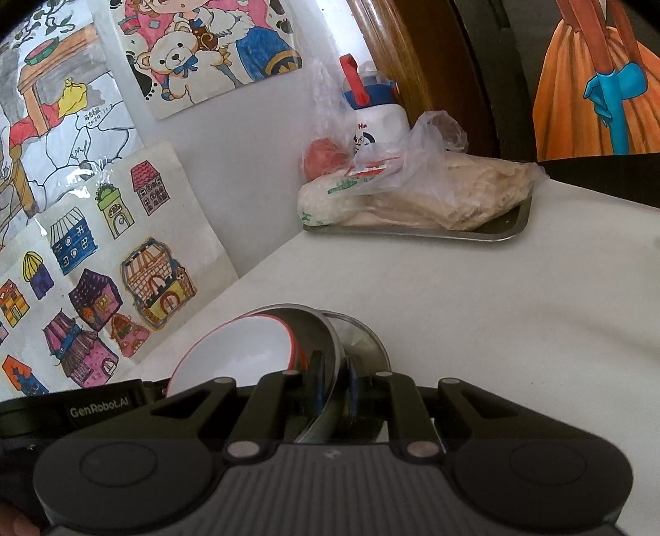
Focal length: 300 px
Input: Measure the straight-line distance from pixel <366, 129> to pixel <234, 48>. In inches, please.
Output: 9in
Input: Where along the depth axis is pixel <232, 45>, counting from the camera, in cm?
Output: 31cm
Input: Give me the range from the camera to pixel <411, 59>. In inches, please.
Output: 14in
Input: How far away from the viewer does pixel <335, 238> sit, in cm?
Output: 39cm
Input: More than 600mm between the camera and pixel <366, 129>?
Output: No
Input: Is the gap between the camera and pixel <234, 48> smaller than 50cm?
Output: Yes
